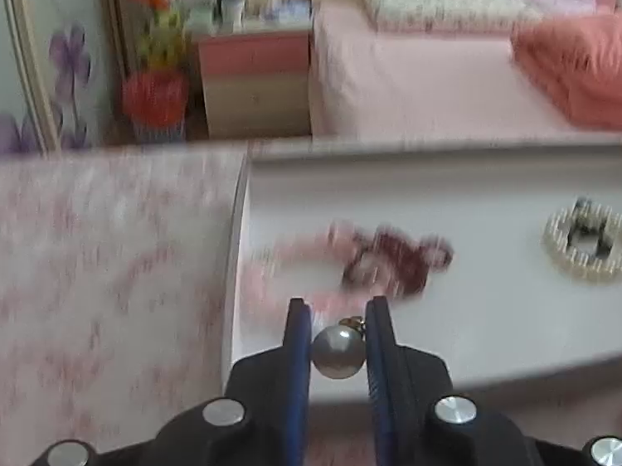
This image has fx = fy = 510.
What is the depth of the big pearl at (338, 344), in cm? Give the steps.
Real size ≈ 1.4 cm
Edge pixels: (338, 323), (338, 379)
Size in pixels = 379 - 323 = 56 px
Depth = focal length · real size / size in pixels = 510 · 1.4 / 56 = 12.8 cm
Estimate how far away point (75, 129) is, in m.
1.662
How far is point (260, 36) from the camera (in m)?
1.878
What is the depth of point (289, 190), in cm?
36.9
